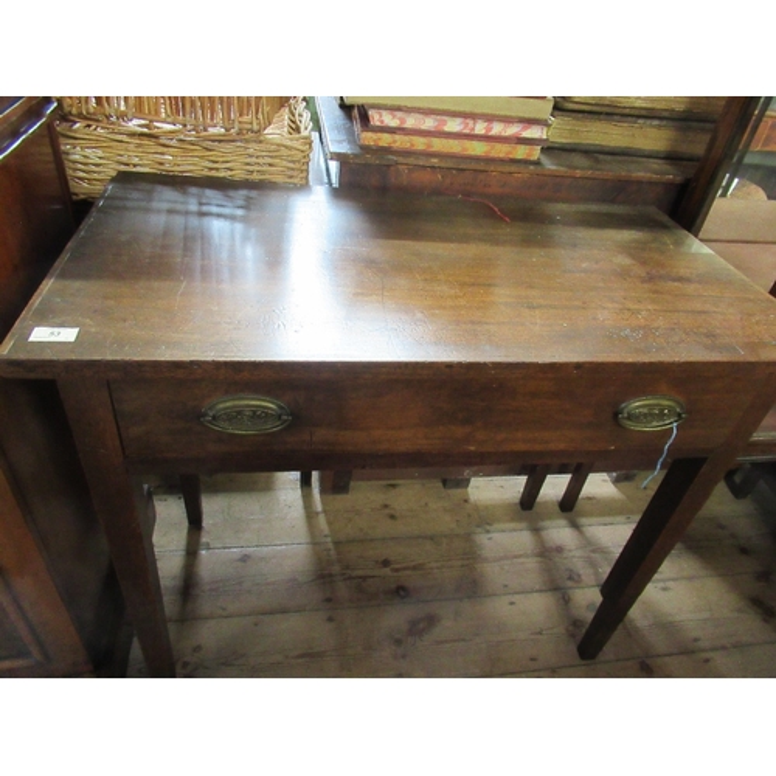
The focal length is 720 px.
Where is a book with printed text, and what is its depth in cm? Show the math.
Position in the image: (443, 142)
Edge pixels: (356, 132), (539, 152)
Apparent size = √((539 - 356)² + (152 - 132)²) = 184 px
Actual size ≈ 29.8 cm
Depth = focal length · actual size / apparent size = 720 · 29.8 / 184 = 116.6 cm
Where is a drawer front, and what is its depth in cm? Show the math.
Position in the image: (424, 412)
Edge pixels: (117, 416), (741, 402)
Apparent size = √((741 - 117)² + (416 - 402)²) = 624 px
Actual size ≈ 78.1 cm
Depth = focal length · actual size / apparent size = 720 · 78.1 / 624 = 90.1 cm
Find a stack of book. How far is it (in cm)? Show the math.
Position in the image: (453, 124)
Edge pixels: (353, 121), (548, 129)
Apparent size = √((548 - 353)² + (129 - 121)²) = 195 px
Actual size ≈ 31.1 cm
Depth = focal length · actual size / apparent size = 720 · 31.1 / 195 = 114.8 cm
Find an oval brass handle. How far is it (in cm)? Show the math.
Position in the image: (245, 415)
Edge pixels: (202, 415), (291, 415)
Apparent size = 291 - 202 = 89 px
Actual size ≈ 10.6 cm
Depth = focal length · actual size / apparent size = 720 · 10.6 / 89 = 85.8 cm
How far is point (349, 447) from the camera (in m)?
0.921
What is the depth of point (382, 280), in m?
0.964
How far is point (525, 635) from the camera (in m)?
1.408
